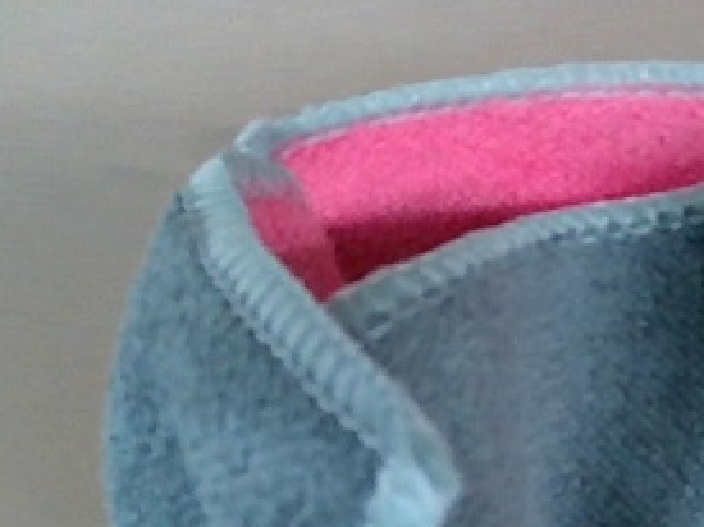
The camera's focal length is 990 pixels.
> Give the depth of the point at <677, 134> relative to the camera. (Unit: centimeters) Answer in a sentence.
The distance between the lens and the point at <677, 134> is 14.4 cm.
> Please tell me the depth of the point at <500, 369> as seen from the camera. (Unit: centimeters) Answer in a sentence.
The depth of the point at <500, 369> is 12.6 cm.
> What is the depth value of the point at <592, 111>, in centimeters? Answer in a sentence.
The estimated depth of the point at <592, 111> from the camera is 14.6 cm.
> what is distance of the point at <354, 75> to the camera
(Unit: centimeters) Answer in a sentence.
From the viewpoint of this photo, the point at <354, 75> is 16.3 cm away.
> Give me the depth of the point at <44, 354>. (Unit: centimeters) Answer in a sentence.
In this image, the depth of the point at <44, 354> is roughly 18.7 cm.
> For my depth test, please say which of the point at <503, 131> and the point at <75, 484> is the farther object. Answer in a sentence.
Ranking the point at <503, 131> and the point at <75, 484> by depth, the farther comes out as the point at <75, 484>.
> What is the distance between the point at <592, 111> and the point at <44, 354>, measured point to point, in centimeters? Answer in a sentence.
Between the point at <592, 111> and the point at <44, 354>, the distance is 10.6 cm.
